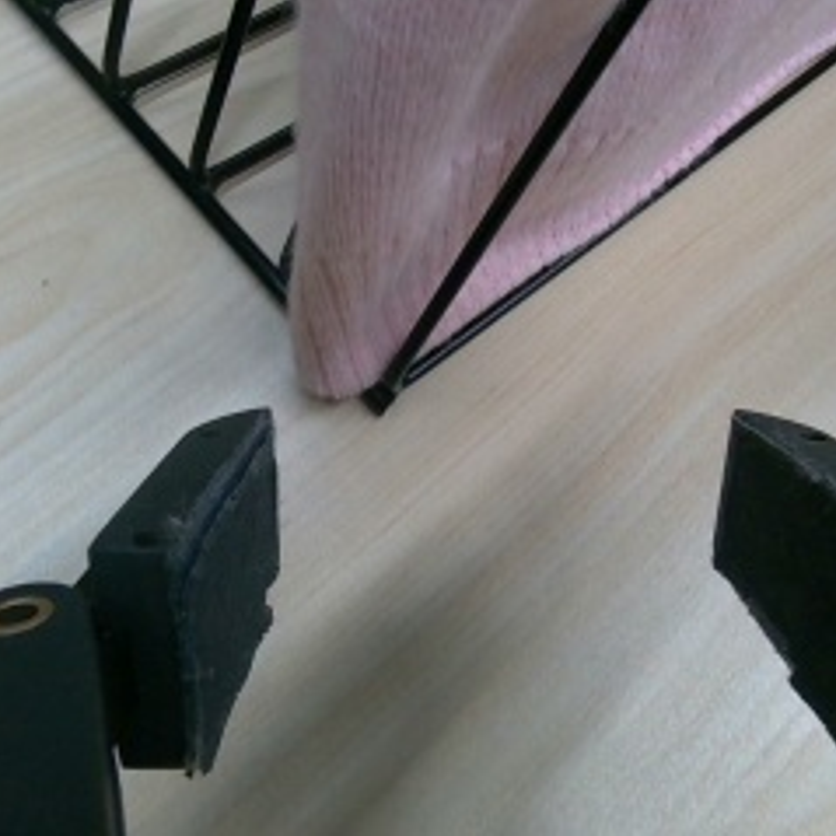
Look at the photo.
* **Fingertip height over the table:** 1.5 inches
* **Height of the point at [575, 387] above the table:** 0.0 inches
